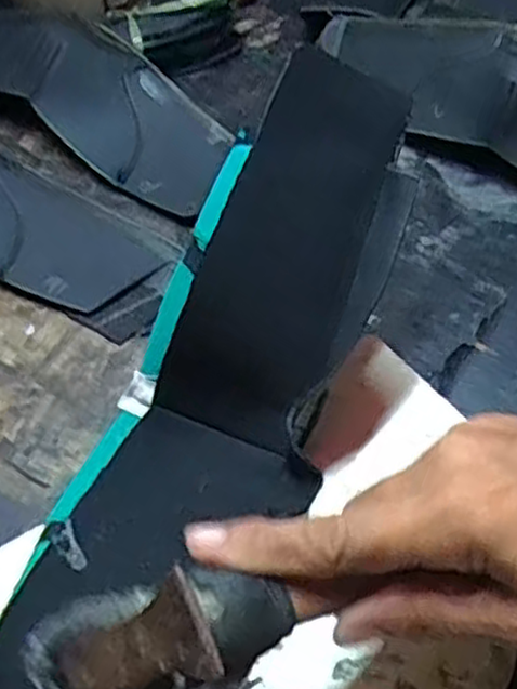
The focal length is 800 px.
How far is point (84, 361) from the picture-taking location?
1.428 feet

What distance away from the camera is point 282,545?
24.5 cm

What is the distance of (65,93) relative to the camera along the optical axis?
534 mm

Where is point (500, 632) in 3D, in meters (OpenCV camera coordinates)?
(0.073, 0.087, 0.237)

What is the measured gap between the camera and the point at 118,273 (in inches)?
18.38

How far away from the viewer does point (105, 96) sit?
0.542 m

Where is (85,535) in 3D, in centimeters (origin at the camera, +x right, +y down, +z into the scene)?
(-6.9, 7.7, 32.8)

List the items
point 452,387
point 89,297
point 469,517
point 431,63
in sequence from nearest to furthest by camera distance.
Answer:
point 469,517, point 452,387, point 89,297, point 431,63

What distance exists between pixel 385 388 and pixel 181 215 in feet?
0.620

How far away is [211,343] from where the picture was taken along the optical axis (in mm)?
360

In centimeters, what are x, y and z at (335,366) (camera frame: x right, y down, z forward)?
(3.5, 1.0, 35.6)

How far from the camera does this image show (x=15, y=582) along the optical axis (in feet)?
1.071

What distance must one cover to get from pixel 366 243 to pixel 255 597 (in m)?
0.171

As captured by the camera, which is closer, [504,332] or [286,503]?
[286,503]

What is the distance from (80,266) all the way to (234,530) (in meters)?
0.258

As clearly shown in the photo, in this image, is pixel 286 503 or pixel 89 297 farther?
pixel 89 297

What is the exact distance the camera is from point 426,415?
37.6 cm

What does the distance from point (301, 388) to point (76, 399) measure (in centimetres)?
13.0

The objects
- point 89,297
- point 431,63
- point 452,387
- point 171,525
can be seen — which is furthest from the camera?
point 431,63

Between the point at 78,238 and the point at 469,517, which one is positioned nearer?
the point at 469,517

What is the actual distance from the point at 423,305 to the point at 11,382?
0.228 meters

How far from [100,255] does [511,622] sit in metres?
0.324

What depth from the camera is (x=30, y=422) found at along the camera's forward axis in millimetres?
410
